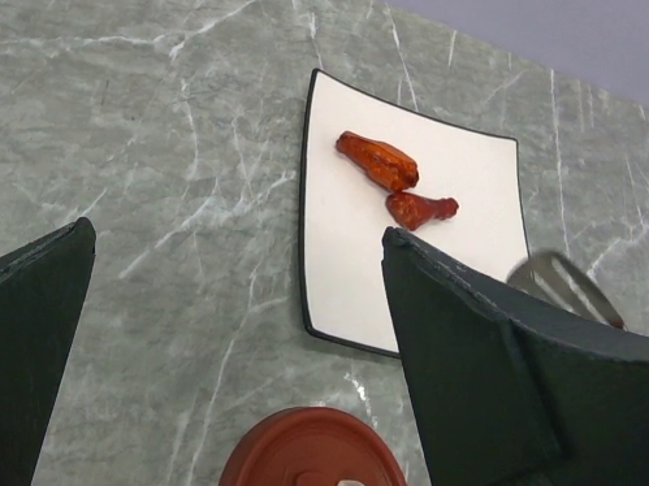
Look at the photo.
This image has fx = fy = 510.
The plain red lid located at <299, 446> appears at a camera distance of 11.1 in.
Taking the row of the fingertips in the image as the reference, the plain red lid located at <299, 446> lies below it.
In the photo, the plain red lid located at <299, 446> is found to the right of the gripper.
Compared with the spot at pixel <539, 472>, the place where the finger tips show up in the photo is higher.
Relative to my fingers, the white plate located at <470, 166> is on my right.
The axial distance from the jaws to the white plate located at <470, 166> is 8.3 in.
